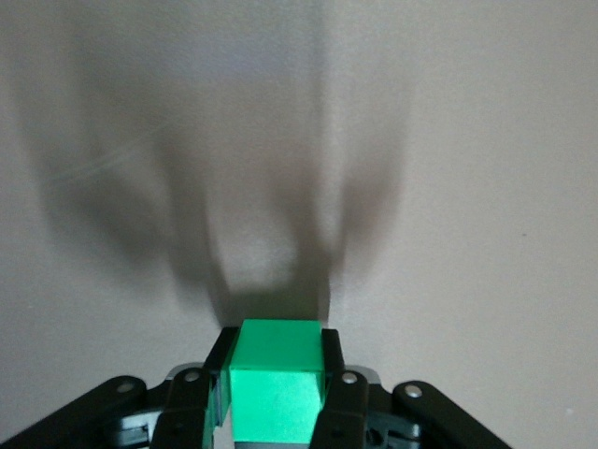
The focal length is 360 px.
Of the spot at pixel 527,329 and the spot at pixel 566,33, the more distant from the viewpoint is the spot at pixel 527,329.
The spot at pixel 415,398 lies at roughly 4.2 inches from the camera.
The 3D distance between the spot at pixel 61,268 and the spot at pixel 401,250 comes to 5.7 inches.
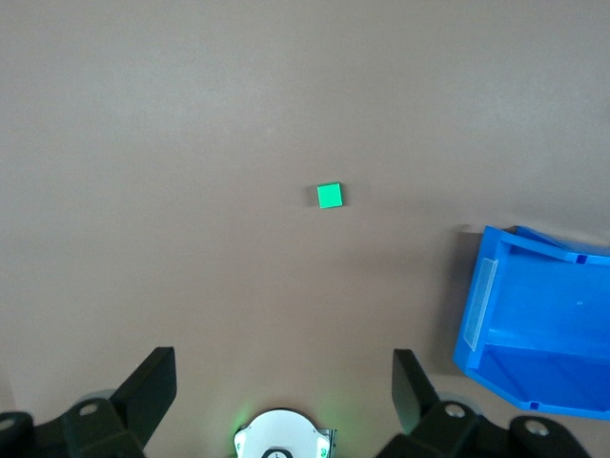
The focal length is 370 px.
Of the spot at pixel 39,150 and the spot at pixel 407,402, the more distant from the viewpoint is the spot at pixel 39,150.
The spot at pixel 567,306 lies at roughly 24.8 inches from the camera.
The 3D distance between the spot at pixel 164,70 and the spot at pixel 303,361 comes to 21.5 inches.
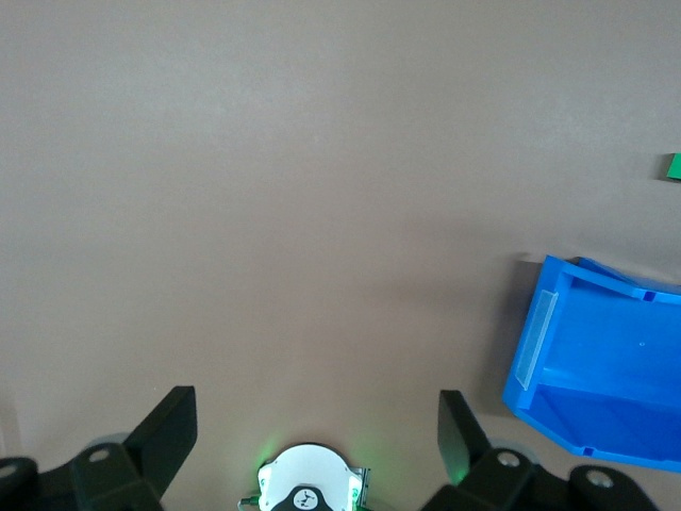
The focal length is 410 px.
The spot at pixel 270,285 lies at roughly 25.7 inches from the camera.
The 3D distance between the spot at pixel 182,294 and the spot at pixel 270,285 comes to 5.8 inches.
